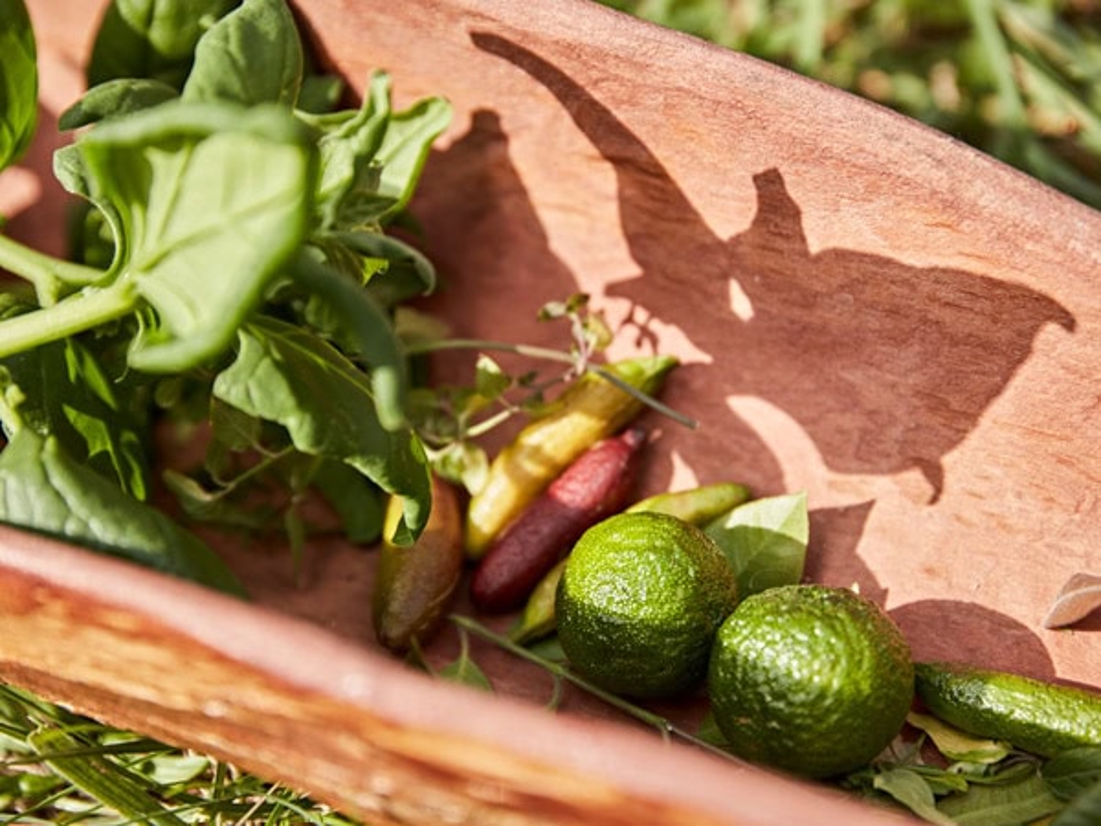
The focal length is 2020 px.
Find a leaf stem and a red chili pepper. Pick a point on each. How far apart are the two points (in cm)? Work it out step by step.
Leaf stem: pixel (588, 687), depth ≈ 46.4 cm
Red chili pepper: pixel (556, 520), depth ≈ 49.6 cm
Difference across the image ≈ 3.7 cm
Depth difference = 49.6 − 46.4 = 3.2 cm
Distance = √(difference across the image² + depth difference²) = √(3.7² + 3.2²) = 4.9 cm
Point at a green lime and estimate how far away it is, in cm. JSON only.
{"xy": [810, 680], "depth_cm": 42.3}
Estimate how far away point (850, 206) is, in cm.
47.0
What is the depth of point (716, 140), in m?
0.480
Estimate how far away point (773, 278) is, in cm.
49.7
